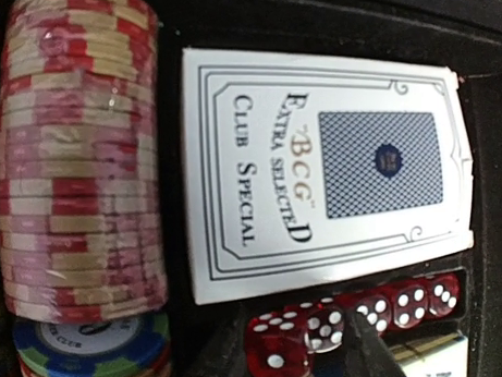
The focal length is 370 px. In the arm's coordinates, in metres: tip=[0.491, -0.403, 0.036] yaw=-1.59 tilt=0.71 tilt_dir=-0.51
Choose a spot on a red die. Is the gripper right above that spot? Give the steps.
Red die: at (278, 359)
Spot straight below the gripper: (294, 328)
Error right in the image ≈ -0.007 m
Error up in the image ≈ -0.007 m
Image right, in the arm's axes = (cos(yaw), sin(yaw)) = (cos(-1.59), sin(-1.59)) = (-0.019, -1.000)
Image up, in the arm's axes = (-sin(yaw), cos(yaw)) = (1.000, -0.019)
Move = error right × image right + error up × image up = -0.007 × (-0.019, -1.000) + (-0.007) × (1.000, -0.019) = (-0.007, 0.007) m
Goal = tip + move = (0.491, -0.403) + (-0.007, 0.007) = (0.484, -0.396) m
Length of the move = √((-0.007)² + 0.007²) = 0.010 m
Lined up (within 0.02 m)? 0.010 < 0.02, so yes
